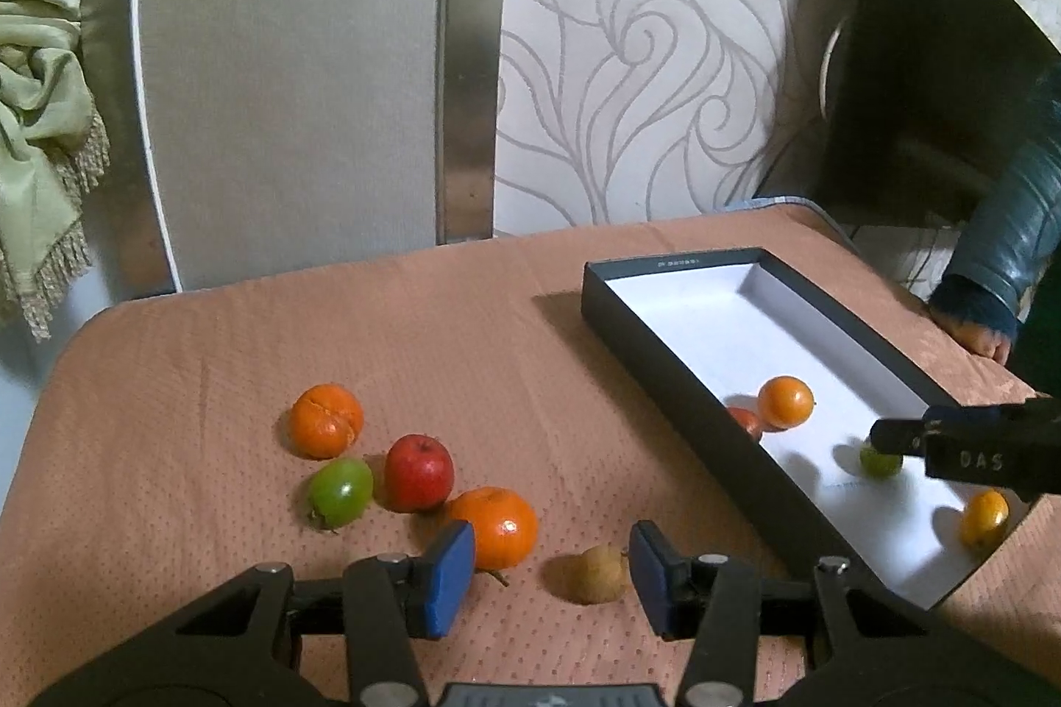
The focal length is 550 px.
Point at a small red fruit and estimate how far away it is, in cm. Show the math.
Location: (416, 472)
Opposite edges: (419, 435), (419, 511)
Size in the image = 511 − 435 = 76 px
Physical size ≈ 3.5 cm
Depth = focal length × physical size / size in the image = 550 × 3.5 / 76 = 25.3 cm
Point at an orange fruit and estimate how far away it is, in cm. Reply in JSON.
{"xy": [327, 416], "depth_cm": 26.1}
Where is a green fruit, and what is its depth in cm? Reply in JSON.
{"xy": [343, 486], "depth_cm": 23.2}
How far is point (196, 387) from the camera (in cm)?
30.6
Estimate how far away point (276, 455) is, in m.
0.270
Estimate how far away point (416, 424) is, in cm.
29.9
